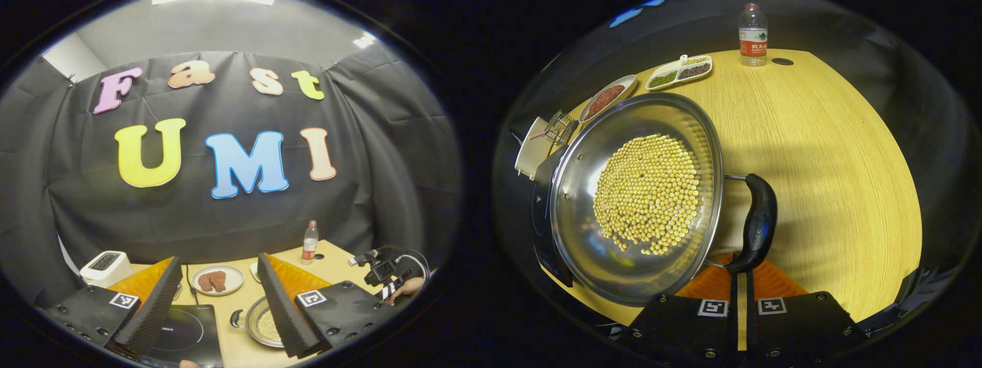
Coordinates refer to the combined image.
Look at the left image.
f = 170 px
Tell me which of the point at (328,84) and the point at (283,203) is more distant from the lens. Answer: The point at (328,84)
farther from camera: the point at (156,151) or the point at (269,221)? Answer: The point at (269,221)
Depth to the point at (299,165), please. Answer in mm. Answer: ~750mm
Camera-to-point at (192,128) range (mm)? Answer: ~658mm
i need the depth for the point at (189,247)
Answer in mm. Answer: ~656mm
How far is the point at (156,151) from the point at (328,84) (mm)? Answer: ~1323mm
